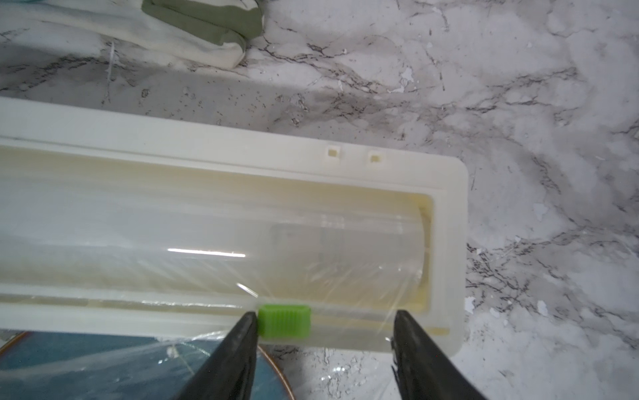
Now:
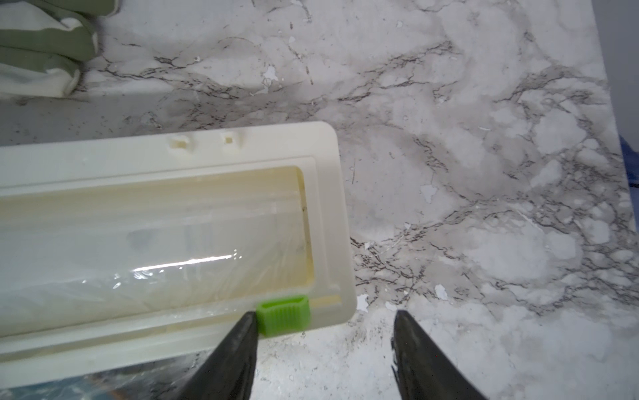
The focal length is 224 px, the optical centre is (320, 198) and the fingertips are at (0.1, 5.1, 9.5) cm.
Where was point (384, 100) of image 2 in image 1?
[508, 115]
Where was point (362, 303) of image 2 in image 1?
[469, 305]
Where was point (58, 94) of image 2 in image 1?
[229, 66]
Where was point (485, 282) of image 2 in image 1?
[584, 306]
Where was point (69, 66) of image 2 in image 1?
[242, 42]
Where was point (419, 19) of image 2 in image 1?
[549, 42]
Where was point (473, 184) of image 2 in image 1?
[583, 209]
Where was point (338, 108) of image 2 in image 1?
[466, 116]
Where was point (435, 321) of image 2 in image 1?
[533, 335]
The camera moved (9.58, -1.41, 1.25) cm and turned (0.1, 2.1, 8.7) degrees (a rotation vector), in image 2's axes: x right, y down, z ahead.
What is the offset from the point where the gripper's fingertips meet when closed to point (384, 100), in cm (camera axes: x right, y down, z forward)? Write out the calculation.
Same point in image 1: (508, 115)
Lens distortion: small
With the camera's turn undone = (508, 115) rotated by (-0.1, -2.1, -8.7) degrees = (480, 92)
Shift in x = 480 − 384 = 96 px
Pixels from centre = 480 − 320 = 160 px
Depth = (focal length × move right − pixels from centre × move ahead) ÷ shift = (224 × 9.58 − 160 × 1.25) ÷ 96 = (2145.92 − 200) ÷ 96 = 1945.92 ÷ 96 = 20.3 cm
Right of the camera ≈ 5.8 cm
Down from the camera ≈ -8.3 cm
From the fingertips = (right, down, depth) − fingertips = (5.8, -8.3, 20.3) − (0.1, 5.1, 9.5) = (5.7, -13.4, 10.8) cm
Would the fingertips close on that exact spot? no
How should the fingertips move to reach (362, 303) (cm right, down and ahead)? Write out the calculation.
Same point in image 1: (469, 305)
Lens distortion: small
With the camera's turn undone = (469, 305) rotated by (-0.1, -2.1, -8.7) degrees = (472, 280)
Shift in x = 472 − 362 = 110 px
Pixels from centre = 472 − 320 = 152 px
Depth = (focal length × move right − pixels from centre × move ahead) ÷ shift = (224 × 9.58 − 152 × 1.25) ÷ 110 = (2145.92 − 190) ÷ 110 = 1955.92 ÷ 110 = 17.8 cm
Right of the camera ≈ 3.3 cm
Down from the camera ≈ 7.8 cm
From the fingertips = (right, down, depth) − fingertips = (3.3, 7.8, 17.8) − (0.1, 5.1, 9.5) = (3.2, 2.7, 8.3) cm
Would the fingertips close on that exact spot? no
